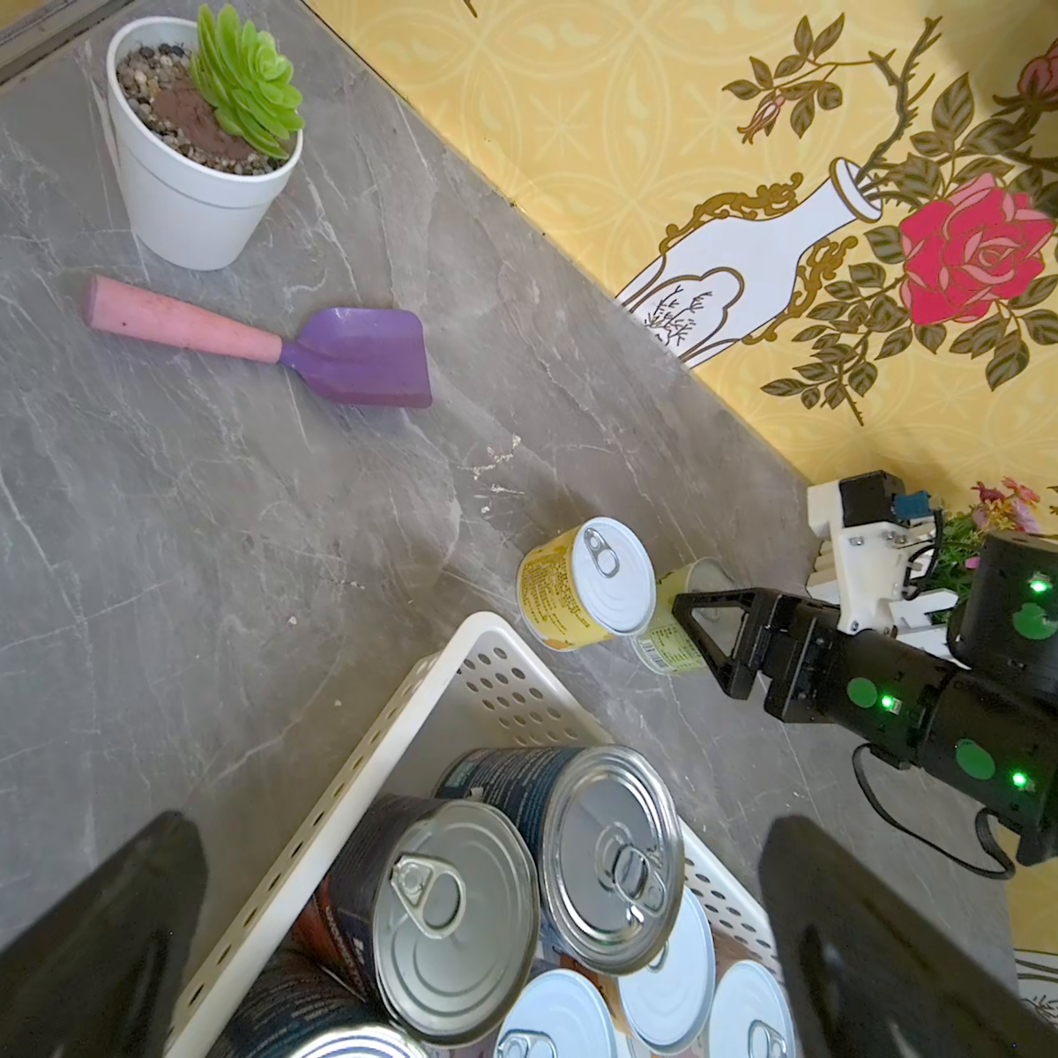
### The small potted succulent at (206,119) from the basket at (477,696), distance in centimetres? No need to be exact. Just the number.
33

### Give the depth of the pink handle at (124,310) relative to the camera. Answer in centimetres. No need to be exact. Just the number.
30

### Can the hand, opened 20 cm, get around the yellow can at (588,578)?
yes

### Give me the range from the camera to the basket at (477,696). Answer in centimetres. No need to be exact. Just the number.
36

